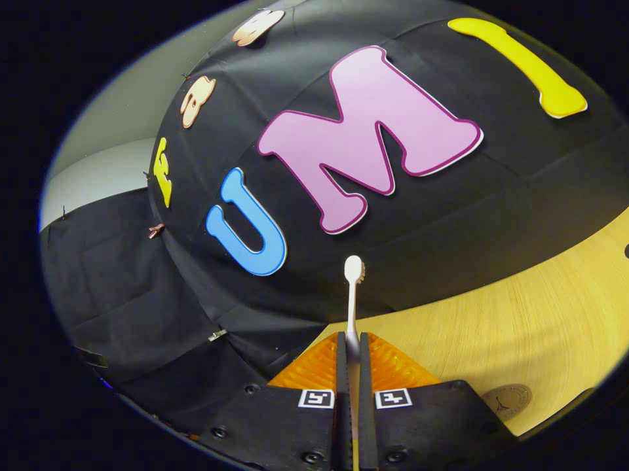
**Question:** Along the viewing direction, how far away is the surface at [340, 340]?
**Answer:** Around 0.118 metres.

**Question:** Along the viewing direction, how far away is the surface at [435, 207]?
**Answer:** Around 0.346 metres.

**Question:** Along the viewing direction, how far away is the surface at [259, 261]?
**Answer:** Around 0.650 metres.

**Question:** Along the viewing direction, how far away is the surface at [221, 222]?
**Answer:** Around 0.644 metres.

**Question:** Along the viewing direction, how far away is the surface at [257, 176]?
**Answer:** Around 0.496 metres.

